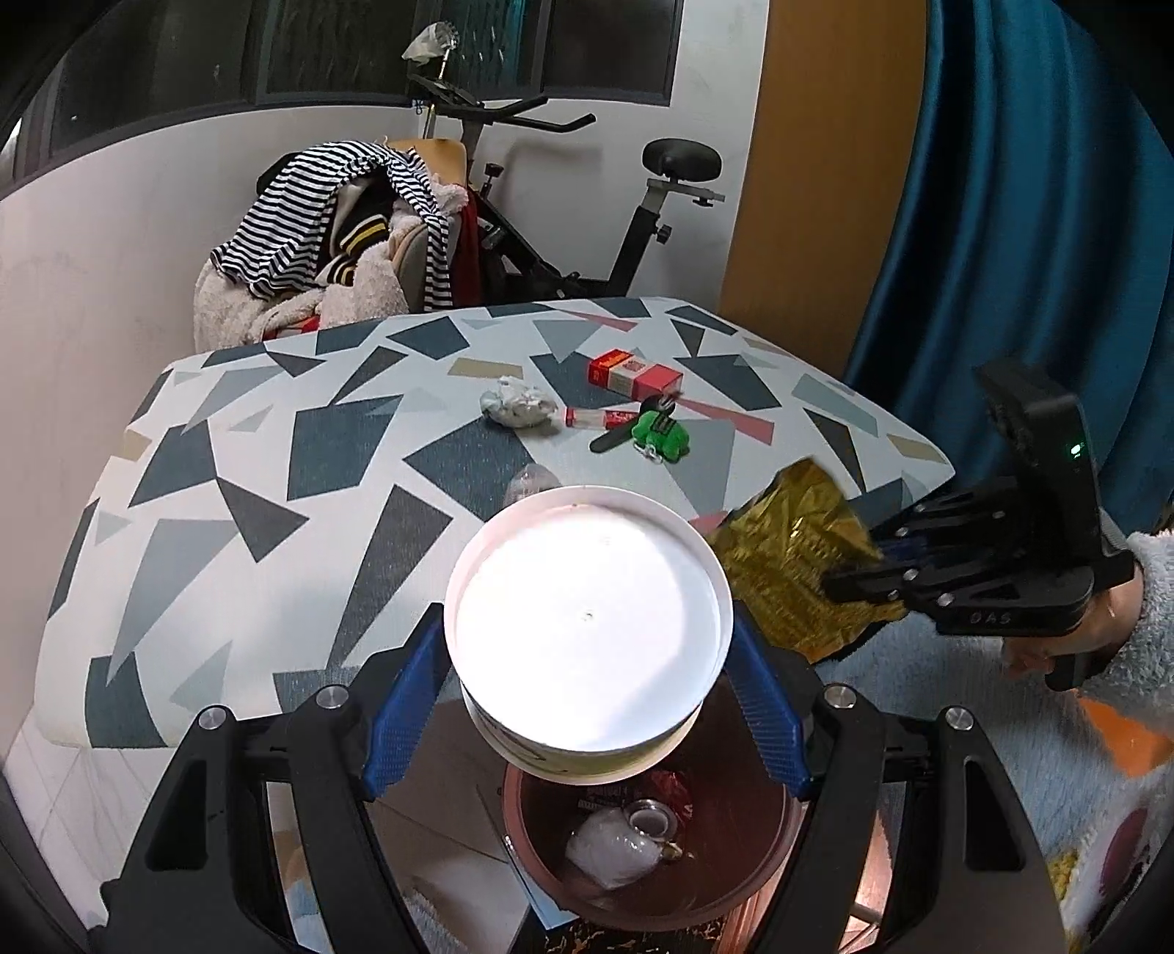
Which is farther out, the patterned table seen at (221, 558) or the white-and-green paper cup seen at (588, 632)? The patterned table is more distant.
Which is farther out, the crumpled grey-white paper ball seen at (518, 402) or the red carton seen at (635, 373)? The red carton is more distant.
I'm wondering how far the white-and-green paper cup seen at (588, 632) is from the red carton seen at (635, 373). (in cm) 39.5 cm or so.
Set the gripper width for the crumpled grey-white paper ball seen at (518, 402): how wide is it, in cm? Close to 4.0 cm.
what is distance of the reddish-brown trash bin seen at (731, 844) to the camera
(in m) Close to 0.361 m.
